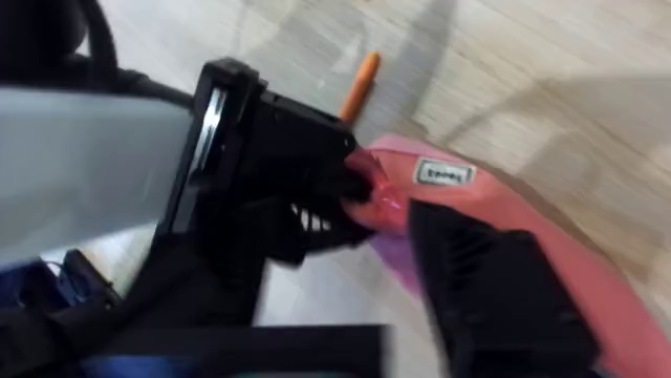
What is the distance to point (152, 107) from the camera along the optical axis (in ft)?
0.533

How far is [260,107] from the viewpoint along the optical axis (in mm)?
179

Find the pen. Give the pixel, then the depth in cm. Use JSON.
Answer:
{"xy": [360, 85], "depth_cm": 29.4}

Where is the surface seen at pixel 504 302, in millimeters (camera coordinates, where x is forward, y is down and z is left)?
(116, 36, -50)

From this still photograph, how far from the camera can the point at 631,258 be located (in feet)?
0.793

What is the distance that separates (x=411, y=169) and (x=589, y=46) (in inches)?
5.13

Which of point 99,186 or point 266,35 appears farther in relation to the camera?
point 266,35

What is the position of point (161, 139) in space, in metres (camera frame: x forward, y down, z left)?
(0.166, -0.019, 0.077)

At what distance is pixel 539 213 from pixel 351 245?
12.3cm

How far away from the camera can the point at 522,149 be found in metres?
0.259

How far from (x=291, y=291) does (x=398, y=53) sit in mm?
232

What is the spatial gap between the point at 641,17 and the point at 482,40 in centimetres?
8.6

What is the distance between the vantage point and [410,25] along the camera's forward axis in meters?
0.279

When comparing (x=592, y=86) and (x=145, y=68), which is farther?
(x=145, y=68)

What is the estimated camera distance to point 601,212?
0.245m

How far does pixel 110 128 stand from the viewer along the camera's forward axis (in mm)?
148

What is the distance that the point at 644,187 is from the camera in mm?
233

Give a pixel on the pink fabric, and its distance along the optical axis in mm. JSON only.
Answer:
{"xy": [493, 189], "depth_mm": 242}
